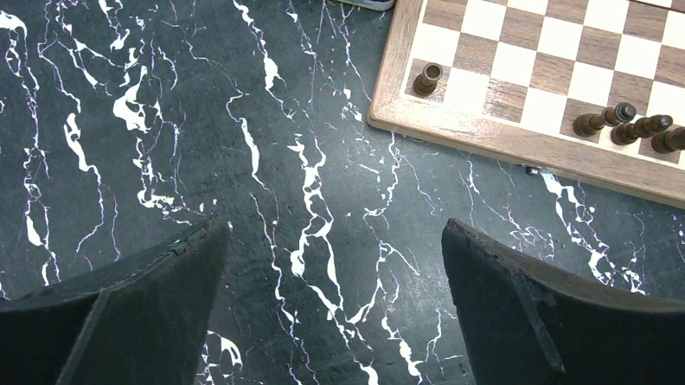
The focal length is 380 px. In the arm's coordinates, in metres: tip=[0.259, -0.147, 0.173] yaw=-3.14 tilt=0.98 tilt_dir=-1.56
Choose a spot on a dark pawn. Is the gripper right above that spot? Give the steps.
Dark pawn: at (627, 133)
Spot straight below the gripper: (338, 223)
Error right in the image ≈ 0.211 m
Error up in the image ≈ 0.066 m
Image right, in the arm's axes = (cos(yaw), sin(yaw)) = (cos(-3.14), sin(-3.14)) = (-1.000, -0.002)
Image up, in the arm's axes = (-sin(yaw), cos(yaw)) = (0.002, -1.000)
Move = error right * image right + error up * image up = 0.211 * (-1.000, -0.002) + 0.066 * (0.002, -1.000) = (-0.211, -0.066) m
Goal = tip + move = (0.259, -0.147) + (-0.211, -0.066) = (0.048, -0.213) m
Distance to move = sqrt((-0.211)^2 + (-0.066)^2) = 0.221 m
Lined up (within 0.02 m)? 0.221 >= 0.02, so no
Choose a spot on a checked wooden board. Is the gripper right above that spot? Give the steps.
Checked wooden board: at (553, 48)
Spot straight below the gripper: (338, 223)
Error right in the image ≈ 0.168 m
Error up in the image ≈ 0.136 m
Image right, in the arm's axes = (cos(yaw), sin(yaw)) = (cos(-3.14), sin(-3.14)) = (-1.000, -0.002)
Image up, in the arm's axes = (-sin(yaw), cos(yaw)) = (0.002, -1.000)
Move = error right * image right + error up * image up = 0.168 * (-1.000, -0.002) + 0.136 * (0.002, -1.000) = (-0.168, -0.136) m
Goal = tip + move = (0.259, -0.147) + (-0.168, -0.136) = (0.091, -0.283) m
Distance to move = sqrt((-0.168)^2 + (-0.136)^2) = 0.216 m
Lined up (within 0.02 m)? 0.216 >= 0.02, so no
